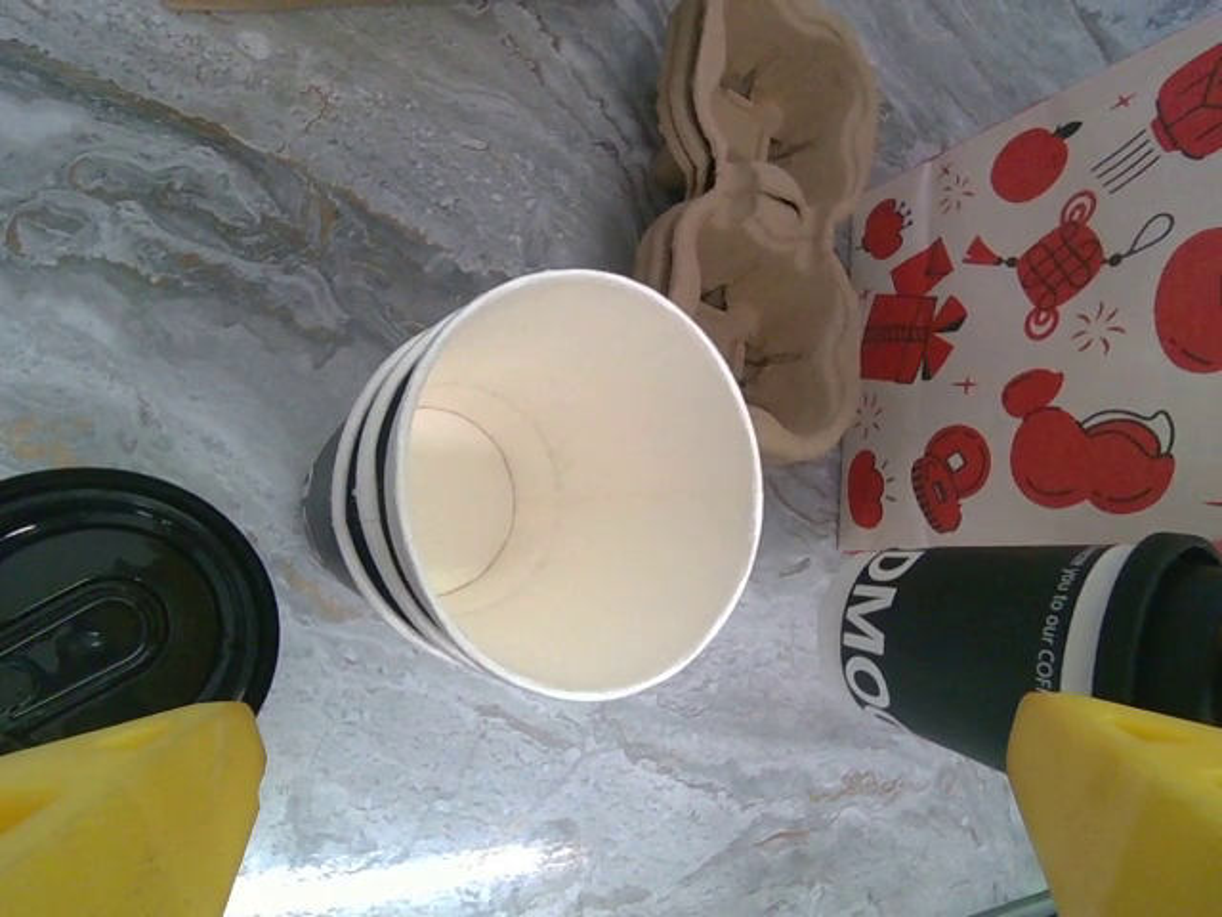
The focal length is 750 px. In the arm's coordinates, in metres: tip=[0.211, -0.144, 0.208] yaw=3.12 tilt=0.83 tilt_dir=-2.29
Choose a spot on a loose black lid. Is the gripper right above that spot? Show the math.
Loose black lid: pixel (115, 593)
Spot straight below the gripper: (298, 638)
Error right in the image ~ -0.054 m
Error up in the image ~ 0.016 m
Image right, in the arm's axes = (cos(yaw), sin(yaw)) = (cos(3.12), sin(3.12)) = (-1.000, 0.022)
Image up, in the arm's axes = (-sin(yaw), cos(yaw)) = (-0.022, -1.000)
Move = error right * image right + error up * image up = -0.054 * (-1.000, 0.022) + 0.016 * (-0.022, -1.000) = (0.054, -0.017) m
New position = tip + move = (0.211, -0.144) + (0.054, -0.017) = (0.265, -0.161) m
Distance to move = sqrt(0.054**2 + (-0.017)**2) = 0.057 m
Lined up (within 0.02 m)? 0.057 >= 0.02, so no
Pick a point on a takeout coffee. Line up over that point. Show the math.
Takeout coffee: pixel (955, 650)
Spot straight below the gripper: (298, 638)
Error right in the image ~ 0.162 m
Error up in the image ~ -0.004 m
Image right, in the arm's axes = (cos(yaw), sin(yaw)) = (cos(3.12), sin(3.12)) = (-1.000, 0.022)
Image up, in the arm's axes = (-sin(yaw), cos(yaw)) = (-0.022, -1.000)
Move = error right * image right + error up * image up = 0.162 * (-1.000, 0.022) + (-0.004) * (-0.022, -1.000) = (-0.162, 0.008) m
New position = tip + move = (0.211, -0.144) + (-0.162, 0.008) = (0.049, -0.136) m
Distance to move = sqrt((-0.162)**2 + 0.008**2) = 0.162 m
Already lined up (within 0.02 m)? 0.162 >= 0.02, so no
